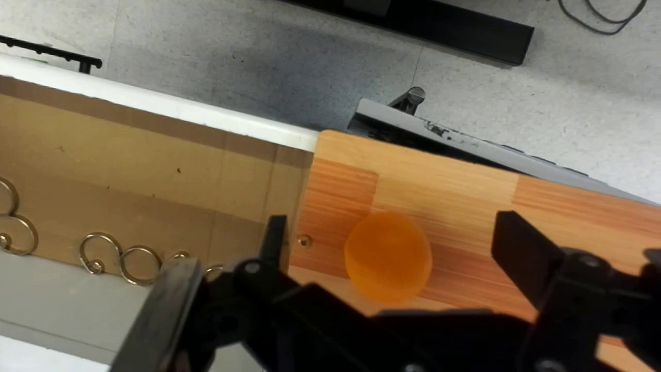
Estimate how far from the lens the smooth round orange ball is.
Maybe 7.8 inches.
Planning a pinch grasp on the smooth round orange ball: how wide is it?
I'd estimate 1.8 inches.
